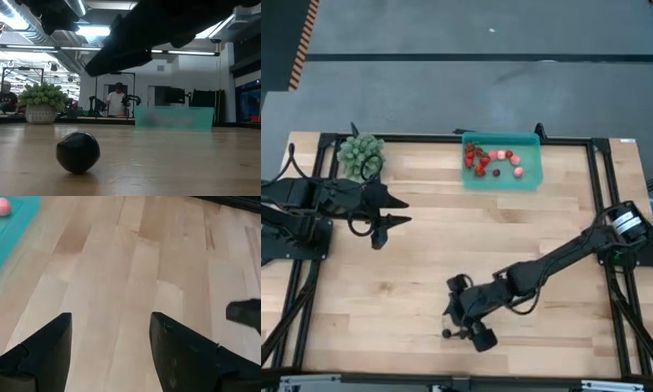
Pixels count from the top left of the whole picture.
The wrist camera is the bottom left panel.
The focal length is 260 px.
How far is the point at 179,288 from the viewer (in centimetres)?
45.4

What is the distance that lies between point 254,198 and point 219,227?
6.38 inches

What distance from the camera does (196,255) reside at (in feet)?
1.693

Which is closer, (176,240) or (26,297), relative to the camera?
(26,297)

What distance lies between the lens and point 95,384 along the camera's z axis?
320mm

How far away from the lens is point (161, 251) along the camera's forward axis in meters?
0.500

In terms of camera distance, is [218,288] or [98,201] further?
[98,201]

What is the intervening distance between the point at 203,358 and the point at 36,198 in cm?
47.2

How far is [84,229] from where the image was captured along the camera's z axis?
487mm

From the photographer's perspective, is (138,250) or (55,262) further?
(138,250)

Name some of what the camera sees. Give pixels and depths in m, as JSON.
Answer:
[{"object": "tray", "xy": [4, 243], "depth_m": 0.369}]

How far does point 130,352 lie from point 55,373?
0.951 ft

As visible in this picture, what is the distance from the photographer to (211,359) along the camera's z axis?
0.071 metres

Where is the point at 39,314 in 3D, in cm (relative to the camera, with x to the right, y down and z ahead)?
(-13.1, 3.0, 35.5)

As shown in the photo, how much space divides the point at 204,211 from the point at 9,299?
0.482 meters

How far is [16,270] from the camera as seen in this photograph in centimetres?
38.9

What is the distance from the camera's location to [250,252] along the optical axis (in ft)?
1.851

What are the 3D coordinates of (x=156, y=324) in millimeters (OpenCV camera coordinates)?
(9, 11, 101)
